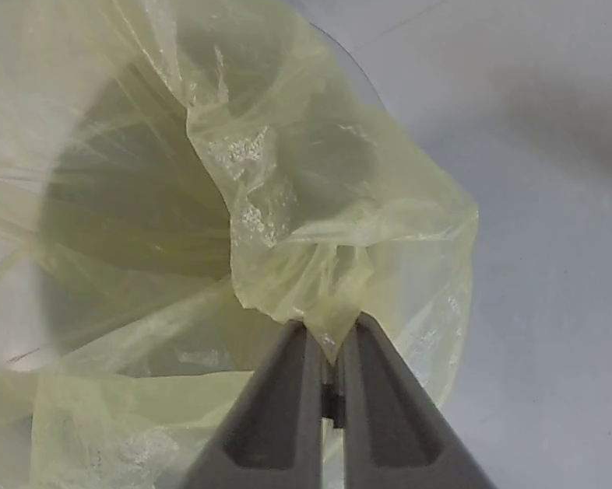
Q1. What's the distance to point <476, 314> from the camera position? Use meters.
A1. 0.352 m.

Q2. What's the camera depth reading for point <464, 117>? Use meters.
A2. 0.359 m.

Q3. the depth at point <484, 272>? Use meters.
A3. 0.347 m.

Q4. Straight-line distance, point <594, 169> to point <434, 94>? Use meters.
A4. 0.170 m.

